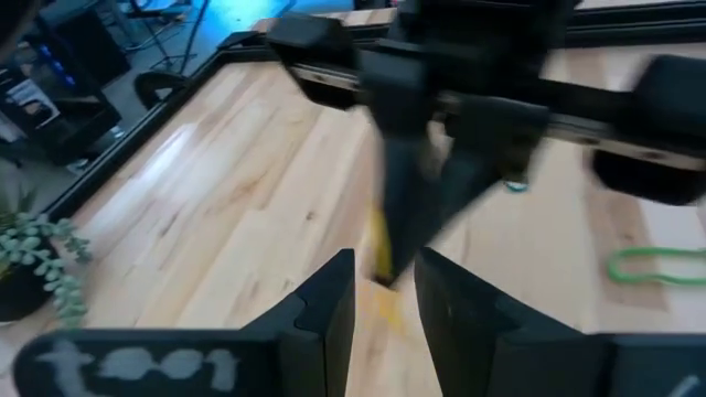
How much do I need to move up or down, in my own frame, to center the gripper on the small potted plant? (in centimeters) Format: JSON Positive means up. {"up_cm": -11.8}
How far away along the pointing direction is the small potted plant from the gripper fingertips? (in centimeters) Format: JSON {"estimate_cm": 17.4}
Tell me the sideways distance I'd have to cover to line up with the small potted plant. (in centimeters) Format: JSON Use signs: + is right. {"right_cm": -29.3}
